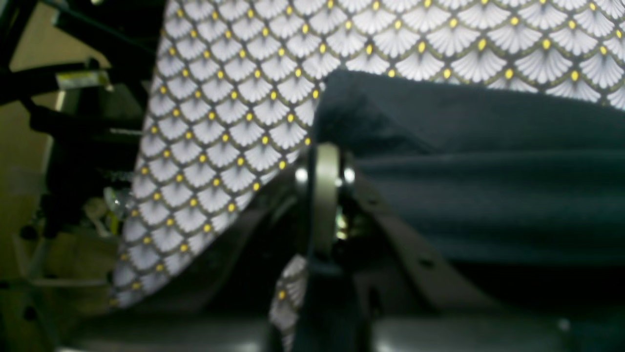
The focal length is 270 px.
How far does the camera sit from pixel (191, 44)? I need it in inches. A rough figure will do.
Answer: Pixel (191, 44) is at a depth of 10 inches.
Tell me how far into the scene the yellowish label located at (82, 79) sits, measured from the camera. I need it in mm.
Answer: Relative to the camera, the yellowish label located at (82, 79) sits at a depth of 411 millimeters.
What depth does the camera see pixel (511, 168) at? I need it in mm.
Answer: Pixel (511, 168) sits 157 millimeters from the camera.
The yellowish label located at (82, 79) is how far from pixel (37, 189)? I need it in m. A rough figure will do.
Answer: A string stretched from pixel (37, 189) to the yellowish label located at (82, 79) would measure 0.75 meters.
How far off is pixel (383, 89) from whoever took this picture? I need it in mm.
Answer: Pixel (383, 89) lies at roughly 190 millimeters from the camera.
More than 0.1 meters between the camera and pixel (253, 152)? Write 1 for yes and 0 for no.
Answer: 1
